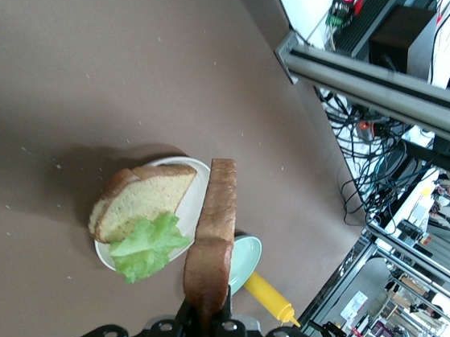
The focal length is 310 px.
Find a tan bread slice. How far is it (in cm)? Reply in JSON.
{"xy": [138, 193], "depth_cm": 36.4}
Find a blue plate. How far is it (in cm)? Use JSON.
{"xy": [246, 252], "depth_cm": 71.8}
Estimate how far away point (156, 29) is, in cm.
32.6
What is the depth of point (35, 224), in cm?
34.7
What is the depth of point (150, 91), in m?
0.359
